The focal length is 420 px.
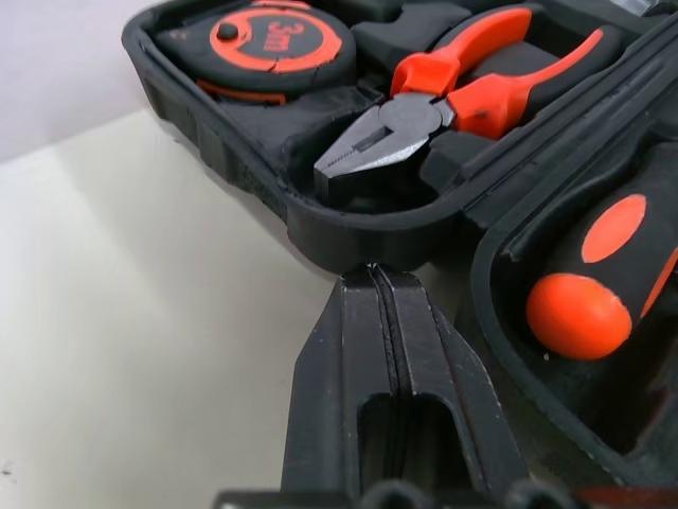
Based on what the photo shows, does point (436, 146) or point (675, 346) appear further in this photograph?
point (436, 146)

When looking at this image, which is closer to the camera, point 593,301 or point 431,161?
point 593,301

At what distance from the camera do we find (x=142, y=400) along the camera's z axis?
0.309 ft

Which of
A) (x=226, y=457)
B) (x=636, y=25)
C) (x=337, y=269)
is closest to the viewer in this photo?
(x=226, y=457)

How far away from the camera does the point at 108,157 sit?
0.14 meters

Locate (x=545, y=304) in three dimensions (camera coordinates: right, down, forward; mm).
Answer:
(47, 11, 94)

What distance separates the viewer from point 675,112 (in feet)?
0.45

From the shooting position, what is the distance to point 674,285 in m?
0.10

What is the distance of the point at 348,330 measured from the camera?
0.220 feet

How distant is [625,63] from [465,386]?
0.467 feet

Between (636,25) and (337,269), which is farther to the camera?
(636,25)

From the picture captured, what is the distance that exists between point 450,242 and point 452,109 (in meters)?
0.05

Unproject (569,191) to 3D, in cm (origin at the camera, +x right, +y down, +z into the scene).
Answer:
(5.9, -1.7, 10.7)

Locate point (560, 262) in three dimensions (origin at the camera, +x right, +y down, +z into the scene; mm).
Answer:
(52, 2, 97)

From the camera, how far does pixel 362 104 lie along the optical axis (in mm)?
132

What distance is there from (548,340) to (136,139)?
14.9 cm

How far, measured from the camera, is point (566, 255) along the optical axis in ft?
0.32

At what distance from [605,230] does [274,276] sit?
0.278 ft

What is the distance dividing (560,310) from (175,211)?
0.11 metres

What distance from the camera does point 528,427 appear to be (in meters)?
0.07

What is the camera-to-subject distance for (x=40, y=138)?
0.493 feet

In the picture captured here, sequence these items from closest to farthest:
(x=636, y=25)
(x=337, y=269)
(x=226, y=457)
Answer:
(x=226, y=457)
(x=337, y=269)
(x=636, y=25)
